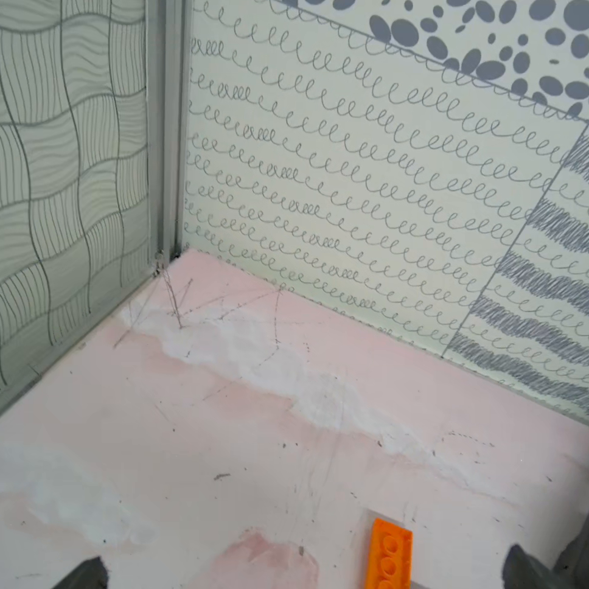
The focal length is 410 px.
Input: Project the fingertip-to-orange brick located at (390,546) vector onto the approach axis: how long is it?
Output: 16 centimeters or so.
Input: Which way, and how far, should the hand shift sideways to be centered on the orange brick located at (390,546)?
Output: 6 centimeters to the right to line up with the orange brick located at (390,546).
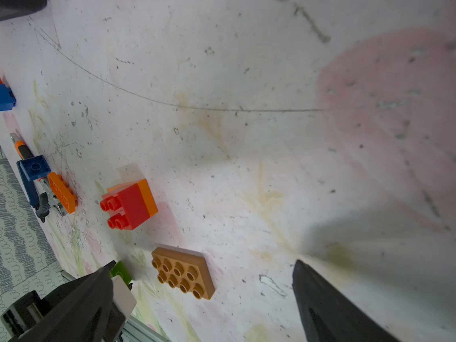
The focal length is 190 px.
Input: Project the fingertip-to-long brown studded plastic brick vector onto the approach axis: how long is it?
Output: 5 centimeters or so.
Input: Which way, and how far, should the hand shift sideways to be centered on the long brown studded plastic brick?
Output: 2 centimeters to the left to line up with the long brown studded plastic brick.
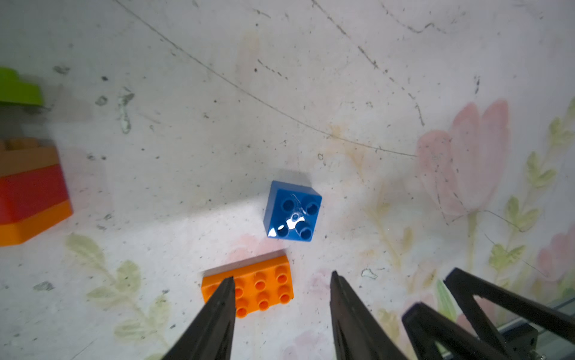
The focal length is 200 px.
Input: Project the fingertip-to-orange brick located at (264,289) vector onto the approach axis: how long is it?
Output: 4 centimeters or so.
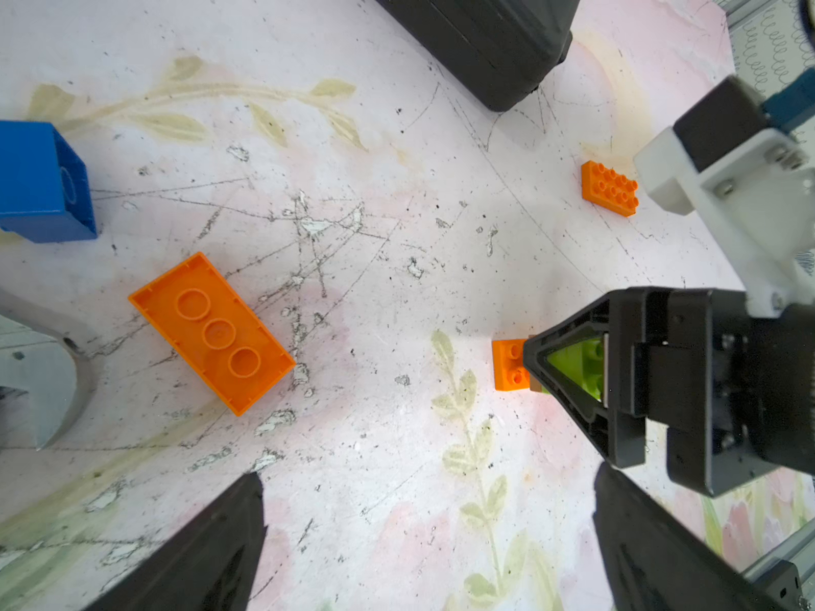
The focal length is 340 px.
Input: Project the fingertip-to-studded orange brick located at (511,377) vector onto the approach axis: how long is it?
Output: 12 centimeters or so.
